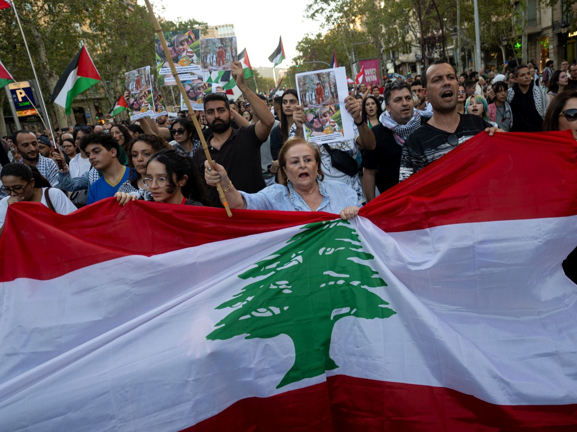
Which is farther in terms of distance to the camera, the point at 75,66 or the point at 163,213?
the point at 75,66

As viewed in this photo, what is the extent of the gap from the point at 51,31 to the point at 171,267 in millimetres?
26878

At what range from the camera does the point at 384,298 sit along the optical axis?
2641 mm

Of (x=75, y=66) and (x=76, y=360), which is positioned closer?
(x=76, y=360)

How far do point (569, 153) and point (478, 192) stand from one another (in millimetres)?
549

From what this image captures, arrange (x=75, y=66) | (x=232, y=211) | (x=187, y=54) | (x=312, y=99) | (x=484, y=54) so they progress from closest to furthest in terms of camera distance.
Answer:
1. (x=232, y=211)
2. (x=312, y=99)
3. (x=187, y=54)
4. (x=75, y=66)
5. (x=484, y=54)

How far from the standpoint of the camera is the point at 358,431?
2517 millimetres

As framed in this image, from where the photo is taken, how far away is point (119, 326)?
2638mm

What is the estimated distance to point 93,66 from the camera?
7536 mm

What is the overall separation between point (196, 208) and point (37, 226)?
34.9 inches

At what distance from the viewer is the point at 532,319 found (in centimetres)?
258

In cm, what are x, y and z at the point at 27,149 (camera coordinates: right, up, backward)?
(-328, 83, -631)

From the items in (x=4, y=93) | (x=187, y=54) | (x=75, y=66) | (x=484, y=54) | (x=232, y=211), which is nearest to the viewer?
(x=232, y=211)

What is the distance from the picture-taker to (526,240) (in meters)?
2.66

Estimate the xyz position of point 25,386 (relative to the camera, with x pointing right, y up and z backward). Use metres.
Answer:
(-1.23, -0.80, -2.36)

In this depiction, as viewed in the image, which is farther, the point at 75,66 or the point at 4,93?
the point at 4,93

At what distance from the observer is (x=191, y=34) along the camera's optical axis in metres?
5.36

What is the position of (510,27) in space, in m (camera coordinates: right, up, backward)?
(19.24, 16.35, -43.47)

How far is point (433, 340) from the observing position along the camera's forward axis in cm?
251

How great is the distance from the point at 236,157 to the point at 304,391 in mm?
2534

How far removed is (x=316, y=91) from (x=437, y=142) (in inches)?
43.8

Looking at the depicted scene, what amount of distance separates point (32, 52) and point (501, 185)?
2885 centimetres

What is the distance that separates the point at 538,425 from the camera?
240 centimetres
